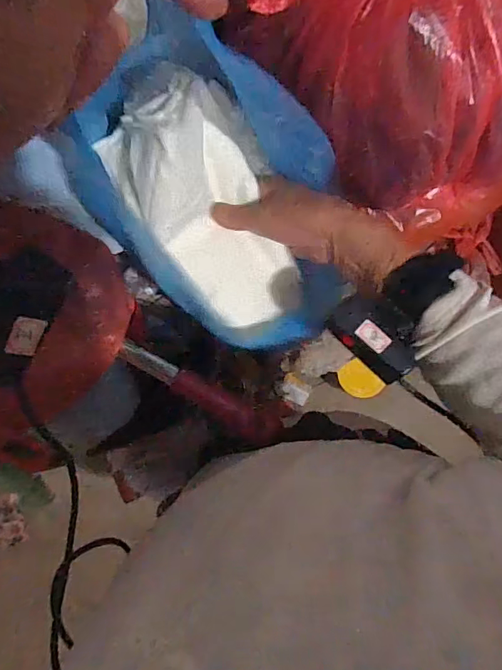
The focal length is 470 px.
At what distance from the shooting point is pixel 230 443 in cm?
42.5

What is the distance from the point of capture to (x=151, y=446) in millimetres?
420

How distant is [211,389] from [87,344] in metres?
0.116

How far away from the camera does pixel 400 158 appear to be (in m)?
0.386

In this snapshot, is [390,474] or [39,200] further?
[39,200]

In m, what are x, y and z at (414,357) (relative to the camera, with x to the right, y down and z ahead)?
(0.125, 0.017, 0.357)

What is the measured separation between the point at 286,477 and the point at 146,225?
8.90 inches

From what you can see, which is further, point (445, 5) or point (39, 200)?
point (39, 200)

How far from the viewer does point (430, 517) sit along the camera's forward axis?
0.240 meters

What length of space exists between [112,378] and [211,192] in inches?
7.34

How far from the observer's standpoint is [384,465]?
0.309 metres

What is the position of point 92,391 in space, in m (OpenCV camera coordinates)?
(-0.136, 0.049, 0.401)

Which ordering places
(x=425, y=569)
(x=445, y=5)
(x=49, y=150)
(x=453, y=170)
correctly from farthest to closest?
(x=453, y=170) > (x=49, y=150) > (x=445, y=5) > (x=425, y=569)

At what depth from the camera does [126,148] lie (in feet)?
1.190

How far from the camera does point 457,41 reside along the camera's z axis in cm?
32.3

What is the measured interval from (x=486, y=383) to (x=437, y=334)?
47 mm

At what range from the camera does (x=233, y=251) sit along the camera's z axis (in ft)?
1.381

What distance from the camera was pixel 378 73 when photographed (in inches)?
13.78

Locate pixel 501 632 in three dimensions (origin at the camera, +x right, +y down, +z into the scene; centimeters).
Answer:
(9.2, 11.0, 17.3)

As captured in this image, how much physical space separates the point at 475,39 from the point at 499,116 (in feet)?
0.195

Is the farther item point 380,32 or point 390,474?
point 380,32

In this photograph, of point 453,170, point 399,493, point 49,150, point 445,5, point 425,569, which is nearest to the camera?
point 425,569
